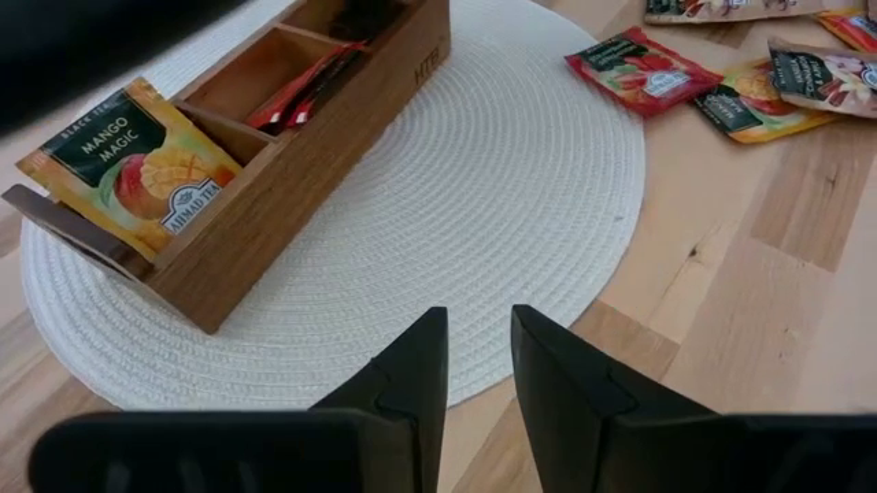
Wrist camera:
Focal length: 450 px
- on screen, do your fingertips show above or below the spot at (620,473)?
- Above.
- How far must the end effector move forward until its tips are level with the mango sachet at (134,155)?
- 11.1 cm.
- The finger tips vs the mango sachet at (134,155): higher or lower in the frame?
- Lower.
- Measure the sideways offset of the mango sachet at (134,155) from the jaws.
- 15.4 cm to the left.
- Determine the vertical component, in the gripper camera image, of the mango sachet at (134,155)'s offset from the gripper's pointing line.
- 2.7 cm up.
